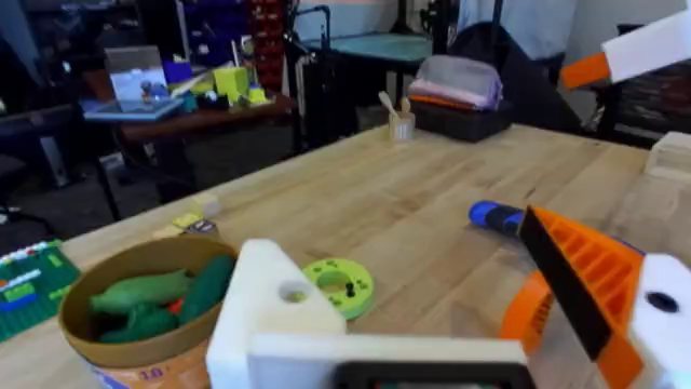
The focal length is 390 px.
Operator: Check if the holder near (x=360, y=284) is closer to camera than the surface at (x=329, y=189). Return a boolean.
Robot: True
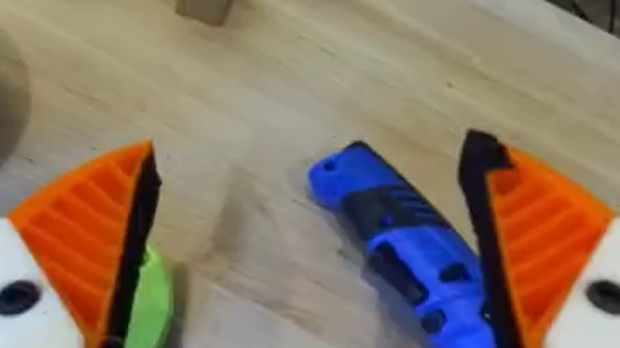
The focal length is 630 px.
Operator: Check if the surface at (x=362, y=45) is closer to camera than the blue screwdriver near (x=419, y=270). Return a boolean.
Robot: False
